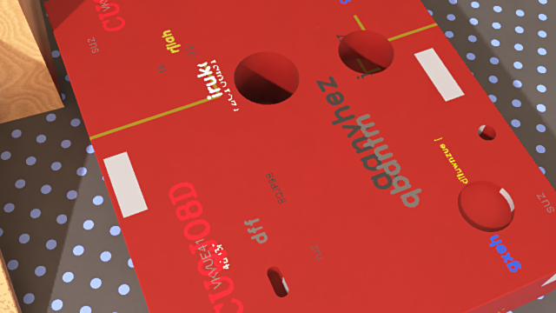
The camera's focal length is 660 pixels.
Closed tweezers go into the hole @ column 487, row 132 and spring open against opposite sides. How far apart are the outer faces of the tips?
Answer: 7 mm.
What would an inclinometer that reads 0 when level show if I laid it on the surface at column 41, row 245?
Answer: 0 deg.
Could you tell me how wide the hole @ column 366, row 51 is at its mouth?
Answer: 25 mm.
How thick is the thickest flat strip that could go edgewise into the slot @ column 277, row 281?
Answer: 5 mm.
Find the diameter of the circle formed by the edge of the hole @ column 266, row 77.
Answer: 28 mm.
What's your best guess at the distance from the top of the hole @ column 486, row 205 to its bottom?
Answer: 3 mm.
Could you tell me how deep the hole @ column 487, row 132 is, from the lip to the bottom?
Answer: 7 mm.
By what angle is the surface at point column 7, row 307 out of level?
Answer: 38 deg.
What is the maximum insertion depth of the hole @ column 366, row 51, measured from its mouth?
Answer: 20 mm.
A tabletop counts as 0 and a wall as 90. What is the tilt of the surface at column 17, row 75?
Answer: 90 deg.
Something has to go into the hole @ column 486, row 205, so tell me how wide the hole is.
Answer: 22 mm.
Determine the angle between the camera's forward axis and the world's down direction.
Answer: 30 deg.
